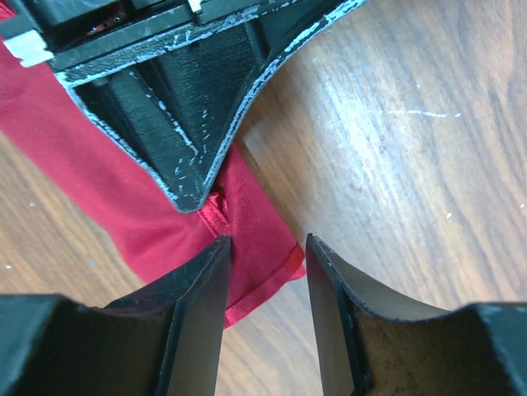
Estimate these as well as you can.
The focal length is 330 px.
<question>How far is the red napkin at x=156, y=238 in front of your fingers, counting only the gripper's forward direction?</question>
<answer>1.2cm</answer>
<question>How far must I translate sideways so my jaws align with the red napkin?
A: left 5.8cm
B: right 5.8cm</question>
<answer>A</answer>
